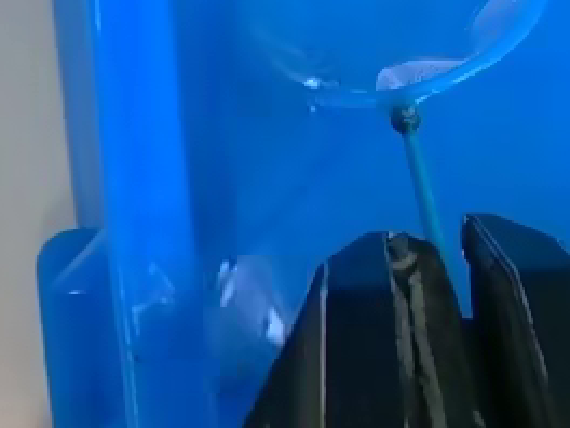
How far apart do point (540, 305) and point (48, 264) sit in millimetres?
106

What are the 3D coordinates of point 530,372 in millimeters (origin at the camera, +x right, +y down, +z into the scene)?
(19, 12, 63)

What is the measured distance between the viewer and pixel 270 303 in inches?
6.75

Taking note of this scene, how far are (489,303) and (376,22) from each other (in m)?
0.123

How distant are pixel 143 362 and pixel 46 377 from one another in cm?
6.1

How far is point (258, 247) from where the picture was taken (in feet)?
0.568

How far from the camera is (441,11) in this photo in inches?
7.50

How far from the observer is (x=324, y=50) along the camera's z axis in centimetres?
18.1

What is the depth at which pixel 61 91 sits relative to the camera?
6.70 inches

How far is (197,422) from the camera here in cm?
10.9

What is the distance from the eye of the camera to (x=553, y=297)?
6.9cm

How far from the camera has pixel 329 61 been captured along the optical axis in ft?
0.593

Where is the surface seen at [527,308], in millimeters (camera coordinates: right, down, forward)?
(20, 8, 68)

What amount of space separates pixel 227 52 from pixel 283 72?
12 mm

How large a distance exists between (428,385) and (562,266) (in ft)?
0.059

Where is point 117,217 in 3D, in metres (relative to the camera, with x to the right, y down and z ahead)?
(-0.021, 0.000, 0.108)

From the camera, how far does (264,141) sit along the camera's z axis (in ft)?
0.578

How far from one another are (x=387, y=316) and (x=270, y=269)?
0.102 m
